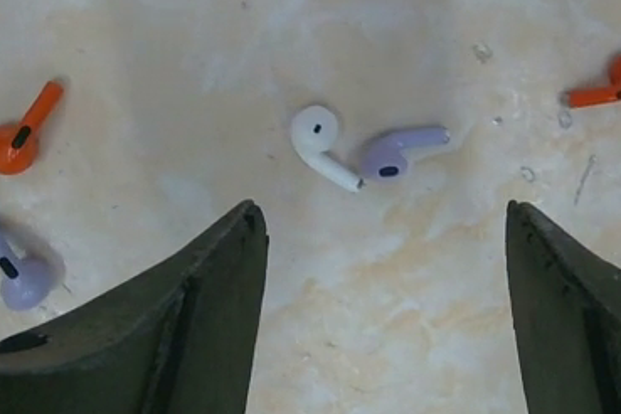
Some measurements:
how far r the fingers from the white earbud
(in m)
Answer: 0.080
